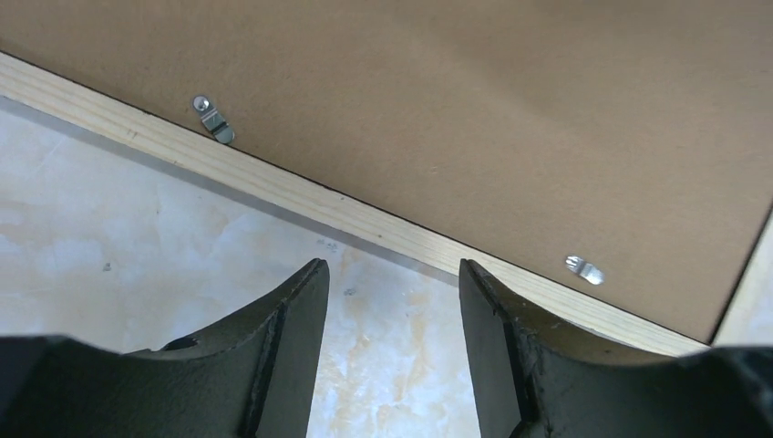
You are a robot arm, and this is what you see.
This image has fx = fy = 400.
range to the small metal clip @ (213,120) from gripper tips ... 0.10 m
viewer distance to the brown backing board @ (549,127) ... 0.19 m
